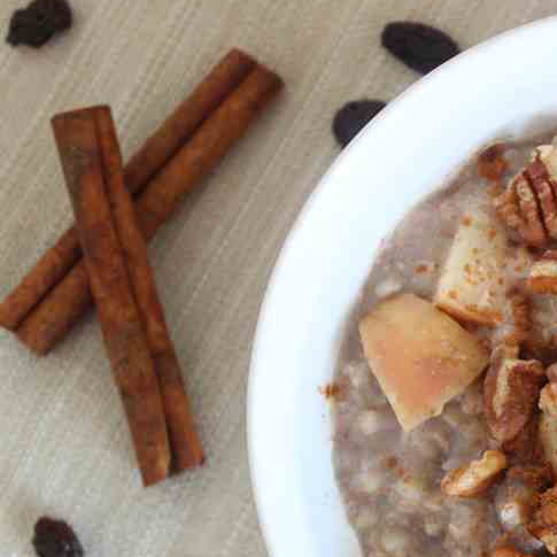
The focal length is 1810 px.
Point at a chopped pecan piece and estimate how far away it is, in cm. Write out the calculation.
Position in the image: (540, 199)
Endpoints: (526, 244), (555, 147)
Apparent size = √((555 - 526)² + (244 - 147)²) = 101 px
True size ≈ 1.9 cm
Distance from the camera = focal length · true size / apparent size = 1810 · 1.9 / 101 = 34.0 cm
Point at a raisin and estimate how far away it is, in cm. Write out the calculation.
Position in the image: (418, 45)
Endpoints: (381, 33), (454, 55)
Apparent size = √((454 - 381)² + (55 - 33)²) = 76 px
True size ≈ 1.6 cm
Distance from the camera = focal length · true size / apparent size = 1810 · 1.6 / 76 = 38.1 cm
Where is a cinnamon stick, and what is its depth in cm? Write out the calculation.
Position in the image: (114, 278)
Endpoints: (76, 113), (159, 481)
Apparent size = √((159 - 76)² + (481 - 113)²) = 377 px
True size ≈ 8.1 cm
Distance from the camera = focal length · true size / apparent size = 1810 · 8.1 / 377 = 38.9 cm
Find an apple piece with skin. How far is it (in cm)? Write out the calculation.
Position in the image: (419, 356)
Endpoints: (381, 302), (449, 400)
Apparent size = √((449 - 381)² + (400 - 302)²) = 119 px
True size ≈ 2.2 cm
Distance from the camera = focal length · true size / apparent size = 1810 · 2.2 / 119 = 33.5 cm
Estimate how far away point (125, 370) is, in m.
0.389
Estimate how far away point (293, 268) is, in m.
0.329
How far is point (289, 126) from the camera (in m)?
0.397
